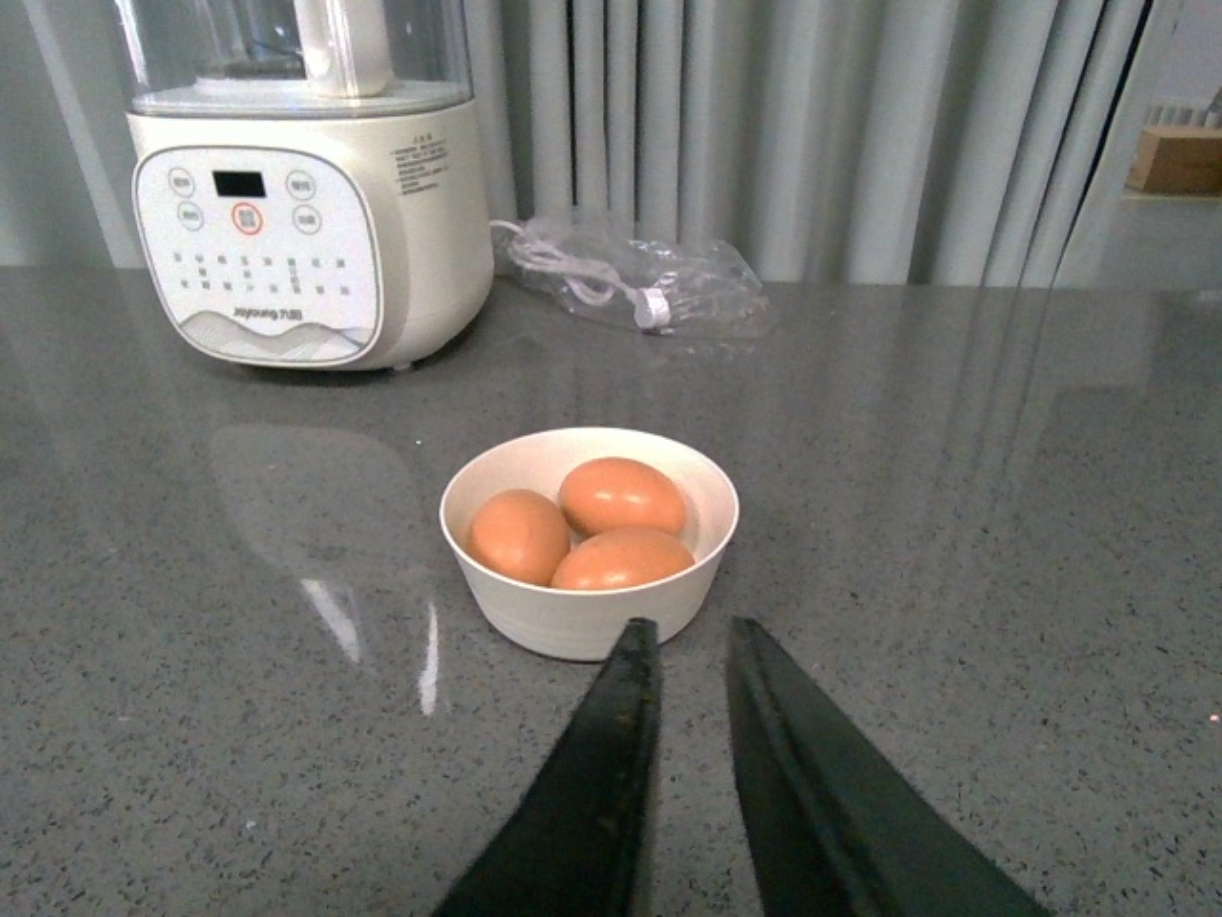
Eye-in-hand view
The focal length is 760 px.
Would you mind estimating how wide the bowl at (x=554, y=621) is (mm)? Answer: 109
